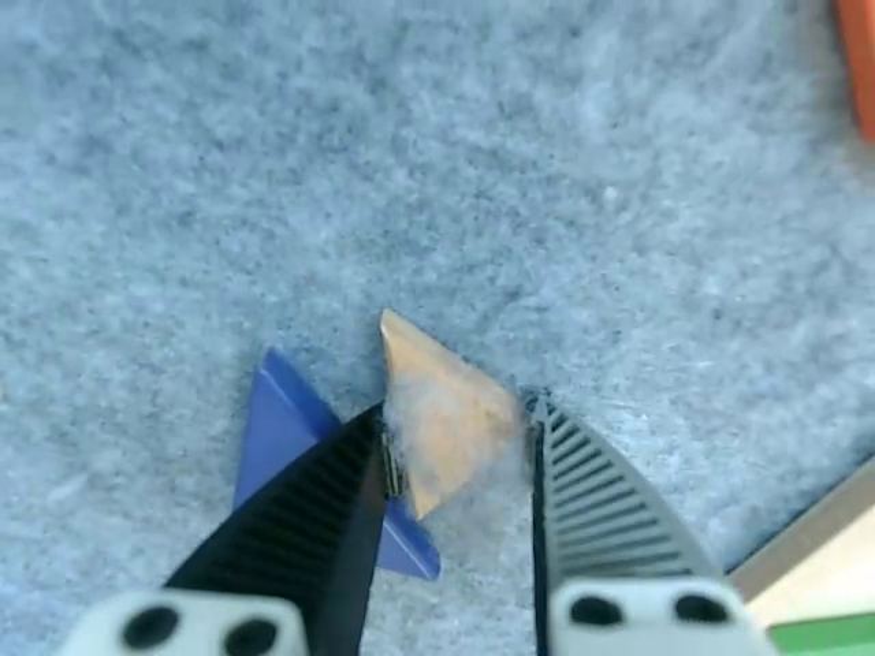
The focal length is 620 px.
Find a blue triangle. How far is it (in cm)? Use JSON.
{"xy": [290, 417], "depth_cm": 11.7}
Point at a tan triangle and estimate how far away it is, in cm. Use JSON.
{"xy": [466, 417], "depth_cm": 11.6}
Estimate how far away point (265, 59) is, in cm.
9.1
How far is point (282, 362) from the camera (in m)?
0.117
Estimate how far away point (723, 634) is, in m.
0.070
